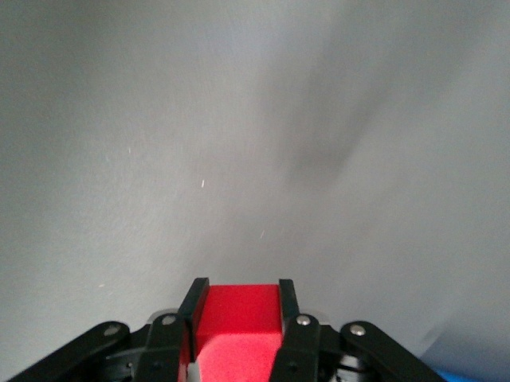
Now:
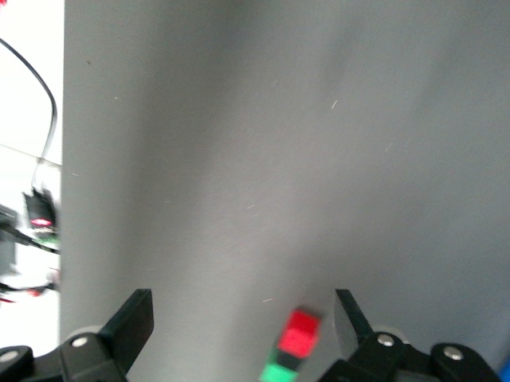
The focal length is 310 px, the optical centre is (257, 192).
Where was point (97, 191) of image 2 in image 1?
out of view
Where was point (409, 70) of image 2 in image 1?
[291, 158]
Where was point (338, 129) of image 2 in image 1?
[209, 213]
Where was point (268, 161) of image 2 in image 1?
[122, 240]
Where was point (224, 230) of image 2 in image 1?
[66, 314]
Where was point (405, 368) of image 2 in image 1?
on the gripper
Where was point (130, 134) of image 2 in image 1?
out of view
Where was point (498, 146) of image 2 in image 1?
[373, 245]
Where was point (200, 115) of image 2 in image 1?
[26, 178]
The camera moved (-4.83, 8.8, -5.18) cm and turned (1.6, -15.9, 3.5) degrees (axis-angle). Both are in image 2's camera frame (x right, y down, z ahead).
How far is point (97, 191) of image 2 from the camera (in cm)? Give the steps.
Match in image 1: out of view, so can't triangulate
Depth: about 39.5 cm
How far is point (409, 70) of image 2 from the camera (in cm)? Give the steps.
Match in image 1: (291, 158)
Lens distortion: small
With the camera's turn undone = (291, 158) rotated by (-1.6, 15.9, -3.5) degrees = (381, 160)
Shift in y = 160 - 70 = 90 px
Pixels from centre = 160 - 192 = -32 px
Depth = (focal length * move down - pixels from centre * move ahead) / shift = (310 * 8.8 - (-32) * (-5.18)) / 90 = (2728 - 165.76) / 90 = 2562.24 / 90 = 28.5 cm
